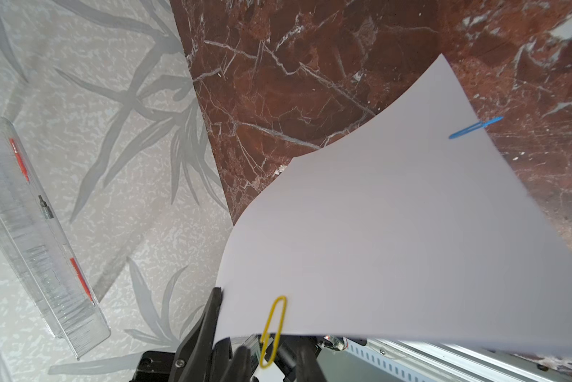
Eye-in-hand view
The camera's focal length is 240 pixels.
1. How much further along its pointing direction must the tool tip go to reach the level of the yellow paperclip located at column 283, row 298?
0.031 m.
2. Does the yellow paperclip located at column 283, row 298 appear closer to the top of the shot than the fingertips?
Yes.
